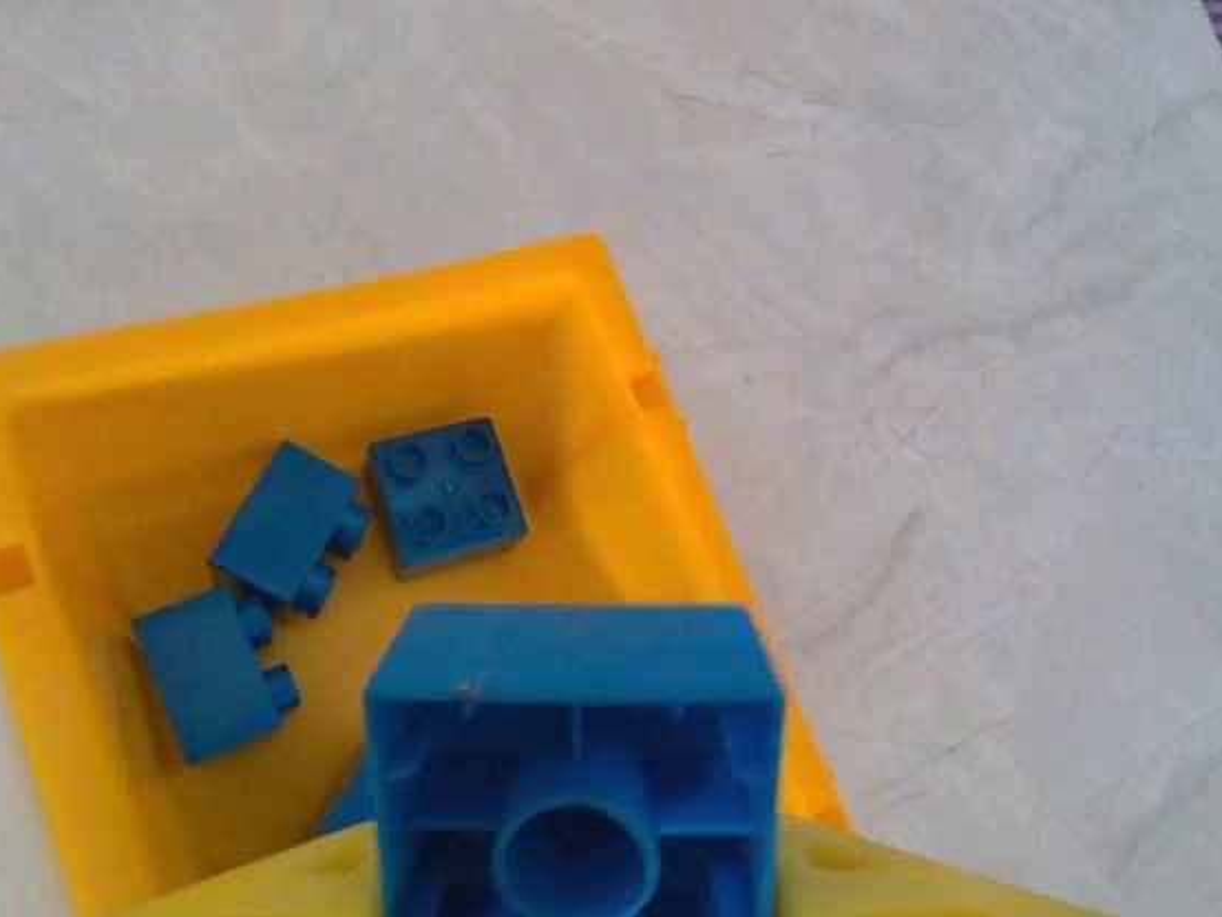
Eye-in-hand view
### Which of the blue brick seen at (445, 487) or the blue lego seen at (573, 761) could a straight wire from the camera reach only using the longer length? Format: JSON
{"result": "the blue brick"}

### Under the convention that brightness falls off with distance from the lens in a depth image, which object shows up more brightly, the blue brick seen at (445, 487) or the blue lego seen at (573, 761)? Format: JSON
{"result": "the blue lego"}

